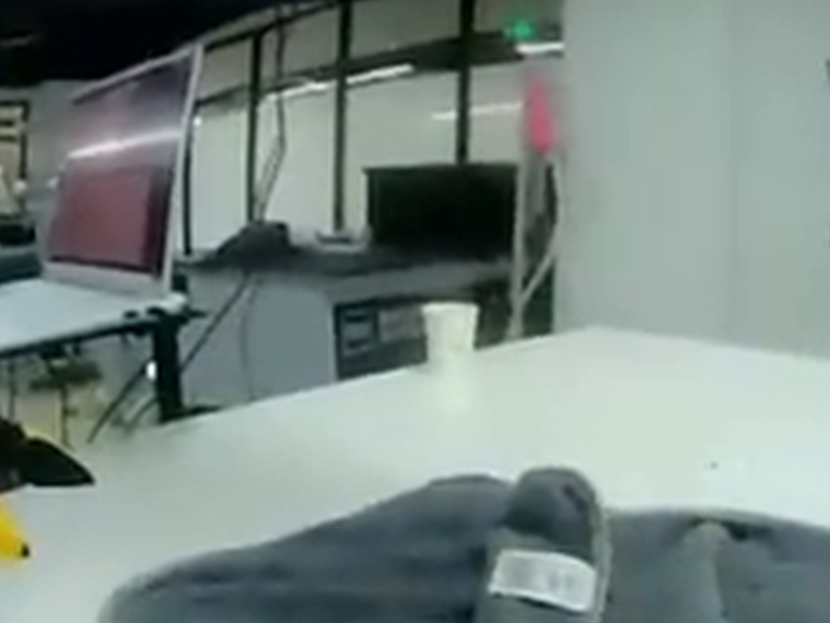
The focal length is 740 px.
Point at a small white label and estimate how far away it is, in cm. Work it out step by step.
Pixel: (548, 579)
Edge pixels: (493, 566), (596, 589)
Size in the image = √((596 - 493)² + (589 - 566)²) = 106 px
Real size ≈ 5.4 cm
Depth = focal length × real size / size in the image = 740 × 5.4 / 106 = 37.7 cm
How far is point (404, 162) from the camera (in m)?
4.146
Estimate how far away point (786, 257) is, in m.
2.699
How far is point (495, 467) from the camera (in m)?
0.616
